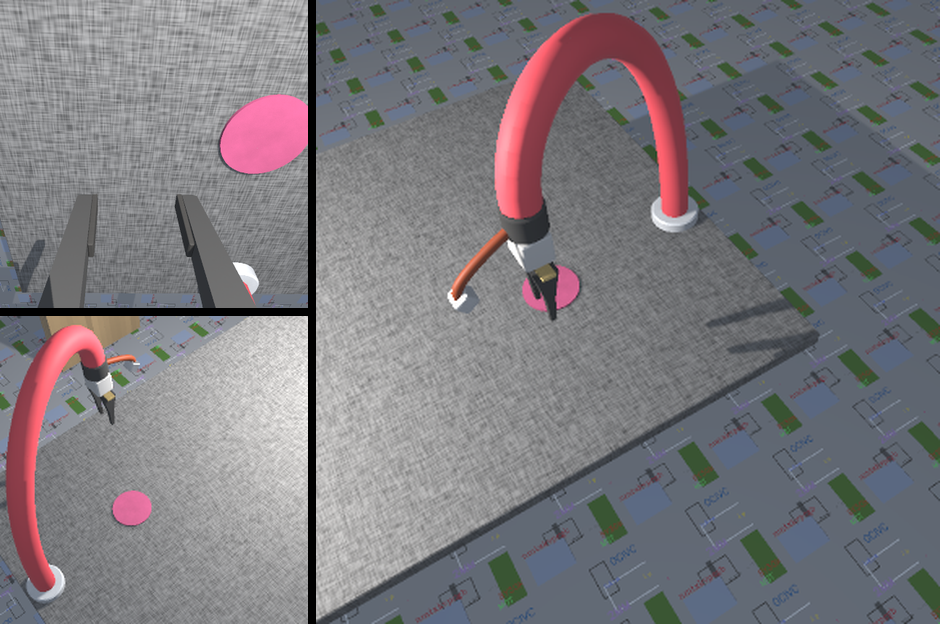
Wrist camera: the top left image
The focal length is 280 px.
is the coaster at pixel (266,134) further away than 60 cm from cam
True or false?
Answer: false
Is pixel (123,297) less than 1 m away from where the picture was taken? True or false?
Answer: false
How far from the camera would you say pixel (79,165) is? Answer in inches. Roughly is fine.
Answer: 13 in
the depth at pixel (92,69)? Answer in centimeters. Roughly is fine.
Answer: 26 cm
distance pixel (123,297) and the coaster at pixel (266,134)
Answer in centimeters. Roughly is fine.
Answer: 189 cm
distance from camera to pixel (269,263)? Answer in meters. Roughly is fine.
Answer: 0.48 m
